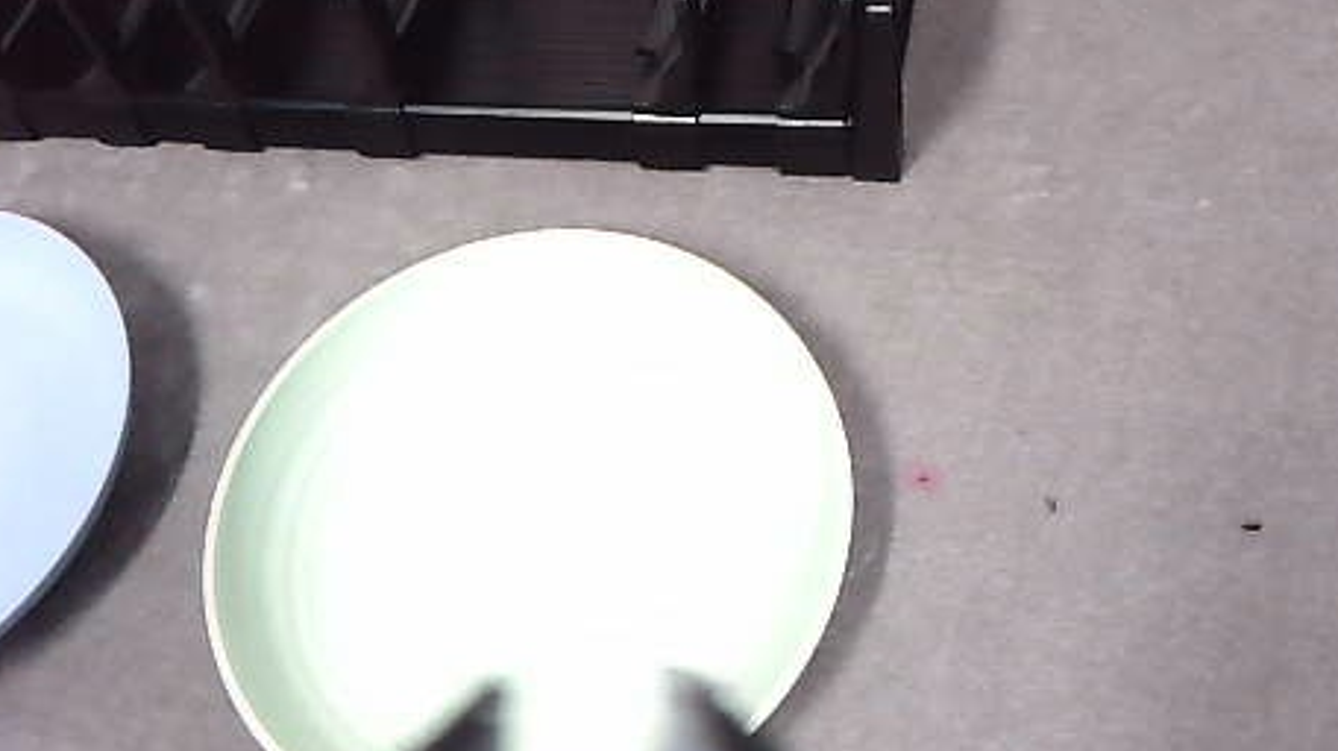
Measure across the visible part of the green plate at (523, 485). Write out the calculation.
Real span ≈ 20.0 cm
Edges: (223, 465), (834, 597)
Span in the image = √((834 − 223)² + (597 − 465)²) = 625 px
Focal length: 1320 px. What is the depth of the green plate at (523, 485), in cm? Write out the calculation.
Distance = focal length × real span ÷ span in the image = 1320 × 20.0 ÷ 625 = 42.2 cm
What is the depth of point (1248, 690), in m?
0.352
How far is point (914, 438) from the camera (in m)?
0.405
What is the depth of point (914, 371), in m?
0.416
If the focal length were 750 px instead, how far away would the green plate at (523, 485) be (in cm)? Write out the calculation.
Distance = focal length × real span ÷ span in the image = 750 × 20.0 ÷ 625 = 24.0 cm
